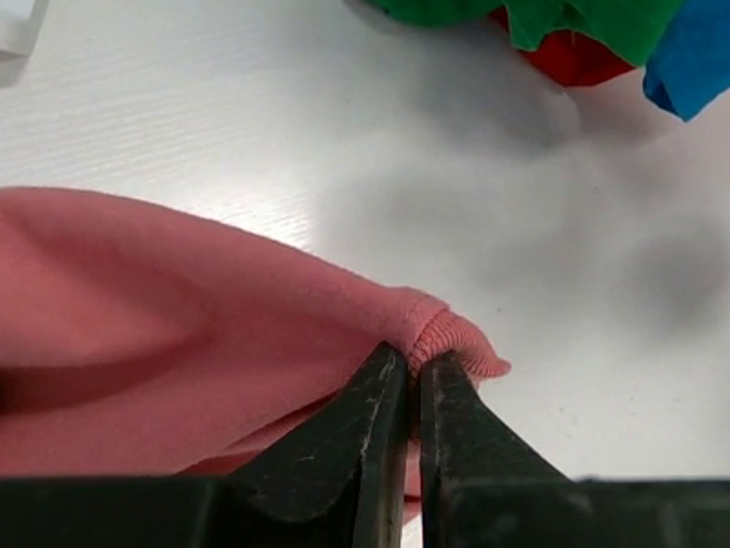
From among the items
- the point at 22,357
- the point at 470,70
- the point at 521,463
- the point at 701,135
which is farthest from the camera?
the point at 701,135

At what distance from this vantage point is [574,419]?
0.396 meters

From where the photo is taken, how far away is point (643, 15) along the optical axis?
289 mm

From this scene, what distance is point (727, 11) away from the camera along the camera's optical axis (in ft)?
0.951

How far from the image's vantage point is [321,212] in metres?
0.397

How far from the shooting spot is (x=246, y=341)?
18.5cm

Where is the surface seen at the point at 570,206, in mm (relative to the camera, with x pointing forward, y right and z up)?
(454, 134, 44)

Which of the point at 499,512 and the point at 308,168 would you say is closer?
the point at 499,512

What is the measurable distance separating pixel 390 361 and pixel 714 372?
15.18 inches

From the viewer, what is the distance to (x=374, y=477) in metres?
0.085

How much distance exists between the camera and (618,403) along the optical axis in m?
0.409

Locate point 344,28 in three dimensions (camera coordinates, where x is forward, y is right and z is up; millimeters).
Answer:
(452, -12, 154)

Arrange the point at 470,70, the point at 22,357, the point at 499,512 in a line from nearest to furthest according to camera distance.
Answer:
the point at 499,512 → the point at 22,357 → the point at 470,70

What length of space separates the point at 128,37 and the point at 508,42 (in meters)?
0.248

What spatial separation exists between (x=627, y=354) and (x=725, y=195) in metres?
0.173

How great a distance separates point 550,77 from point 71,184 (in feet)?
1.038

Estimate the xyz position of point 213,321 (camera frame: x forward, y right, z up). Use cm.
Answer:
(19.0, -3.9, -1.2)

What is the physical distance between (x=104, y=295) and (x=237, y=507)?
0.601ft

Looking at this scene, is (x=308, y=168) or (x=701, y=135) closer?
(x=308, y=168)

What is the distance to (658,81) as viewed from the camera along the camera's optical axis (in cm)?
34.0

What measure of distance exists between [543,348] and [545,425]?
0.147 ft

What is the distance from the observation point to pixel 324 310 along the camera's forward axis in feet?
0.519

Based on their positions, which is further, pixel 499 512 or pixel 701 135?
pixel 701 135
